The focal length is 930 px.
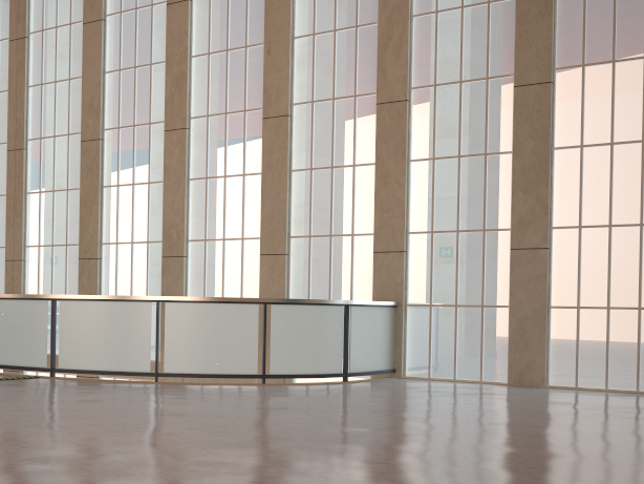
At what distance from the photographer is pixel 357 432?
11768 mm

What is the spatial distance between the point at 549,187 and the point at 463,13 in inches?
178

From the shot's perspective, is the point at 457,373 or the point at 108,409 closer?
the point at 108,409

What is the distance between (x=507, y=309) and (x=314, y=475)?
12736mm

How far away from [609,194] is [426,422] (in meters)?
8.69

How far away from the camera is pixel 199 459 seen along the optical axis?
9.25 meters

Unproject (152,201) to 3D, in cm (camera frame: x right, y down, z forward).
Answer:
(-479, -116, 2609)

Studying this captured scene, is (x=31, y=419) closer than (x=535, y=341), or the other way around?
(x=31, y=419)

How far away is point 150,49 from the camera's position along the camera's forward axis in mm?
26497

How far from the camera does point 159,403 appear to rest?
572 inches

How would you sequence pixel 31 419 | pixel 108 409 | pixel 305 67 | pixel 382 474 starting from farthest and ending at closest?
pixel 305 67 → pixel 108 409 → pixel 31 419 → pixel 382 474

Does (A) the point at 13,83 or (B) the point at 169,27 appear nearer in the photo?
(B) the point at 169,27

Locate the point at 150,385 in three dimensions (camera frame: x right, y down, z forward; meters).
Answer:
(-3.35, 2.81, 17.83)

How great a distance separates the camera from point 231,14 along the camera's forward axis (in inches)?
987

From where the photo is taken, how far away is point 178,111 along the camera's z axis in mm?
25610

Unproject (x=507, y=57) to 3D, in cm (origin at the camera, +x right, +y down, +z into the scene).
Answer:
(400, -399, 2107)

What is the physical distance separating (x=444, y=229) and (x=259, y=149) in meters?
5.61

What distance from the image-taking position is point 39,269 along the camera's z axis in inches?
1113

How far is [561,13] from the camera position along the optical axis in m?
20.5

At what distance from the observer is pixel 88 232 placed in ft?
88.9

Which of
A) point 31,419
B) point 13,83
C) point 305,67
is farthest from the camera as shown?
point 13,83

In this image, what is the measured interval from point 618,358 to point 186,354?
8.78 m

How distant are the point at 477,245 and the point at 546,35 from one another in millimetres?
4632
